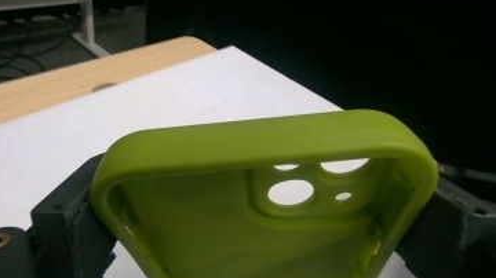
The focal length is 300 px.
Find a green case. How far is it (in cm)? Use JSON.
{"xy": [234, 252], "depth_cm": 9.4}
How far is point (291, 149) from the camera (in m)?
0.060
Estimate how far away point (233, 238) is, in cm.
8.9
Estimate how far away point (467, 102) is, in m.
0.638
